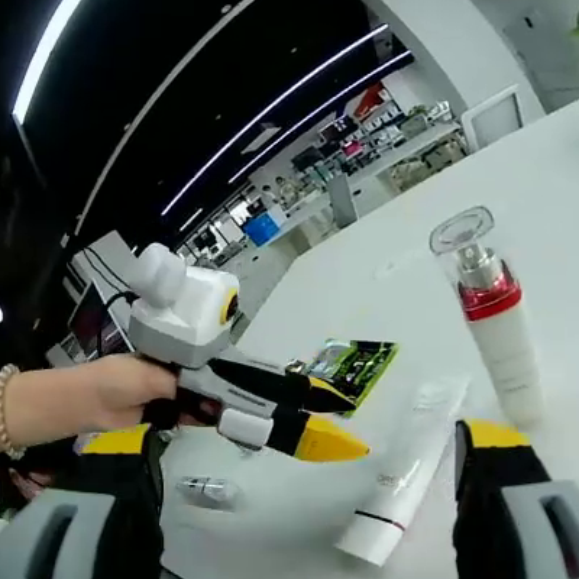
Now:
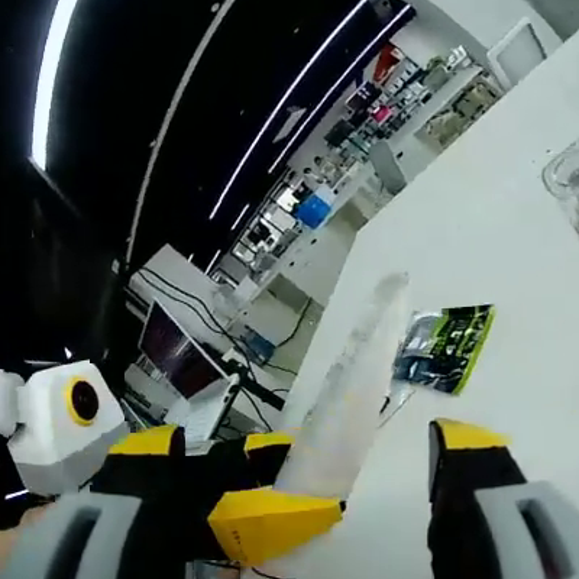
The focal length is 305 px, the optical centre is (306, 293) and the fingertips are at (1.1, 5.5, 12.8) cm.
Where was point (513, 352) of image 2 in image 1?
[405, 387]
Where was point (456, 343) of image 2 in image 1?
[356, 372]
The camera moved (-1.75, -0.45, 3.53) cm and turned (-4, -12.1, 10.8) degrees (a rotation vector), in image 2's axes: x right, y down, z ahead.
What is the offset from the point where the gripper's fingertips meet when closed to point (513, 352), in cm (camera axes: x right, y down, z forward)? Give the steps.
In image 1: (405, 387)
Lens distortion: too large to triangulate
Estimated depth: about 24.5 cm
Right of the camera: about 20.3 cm
Down from the camera: about 5.8 cm
From the fingertips = (right, down, depth) - fingertips = (20.3, 5.8, 24.5) - (1.1, 5.5, 12.8) = (19.2, 0.3, 11.7) cm
Would the fingertips close on that exact spot? no
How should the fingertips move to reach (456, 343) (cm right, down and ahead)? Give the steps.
In image 1: (356, 372)
Lens distortion: too large to triangulate
Estimated depth: about 32.7 cm
Right of the camera: about 17.9 cm
Down from the camera: about 5.9 cm
From the fingertips = (right, down, depth) - fingertips = (17.9, 5.9, 32.7) - (1.1, 5.5, 12.8) = (16.8, 0.4, 19.9) cm
Would the fingertips close on that exact spot? no
